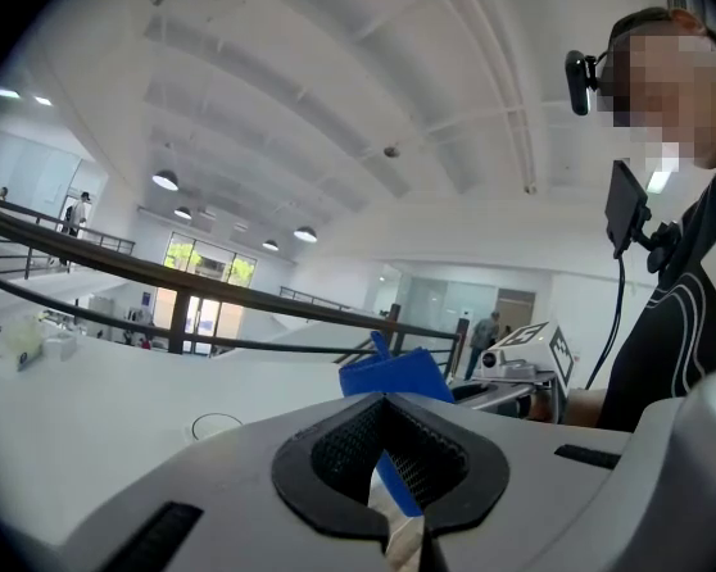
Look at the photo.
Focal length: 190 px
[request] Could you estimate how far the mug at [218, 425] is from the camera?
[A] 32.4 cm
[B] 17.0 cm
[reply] [A]
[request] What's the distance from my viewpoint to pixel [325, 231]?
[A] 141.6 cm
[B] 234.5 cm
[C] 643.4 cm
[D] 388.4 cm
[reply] [C]
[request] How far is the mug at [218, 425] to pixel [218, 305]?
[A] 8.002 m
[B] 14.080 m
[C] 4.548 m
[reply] [A]
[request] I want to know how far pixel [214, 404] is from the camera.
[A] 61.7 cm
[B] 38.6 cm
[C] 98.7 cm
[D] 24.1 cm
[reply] [B]
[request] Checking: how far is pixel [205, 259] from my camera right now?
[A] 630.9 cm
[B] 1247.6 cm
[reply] [A]
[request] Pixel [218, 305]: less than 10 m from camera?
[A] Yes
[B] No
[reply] [A]
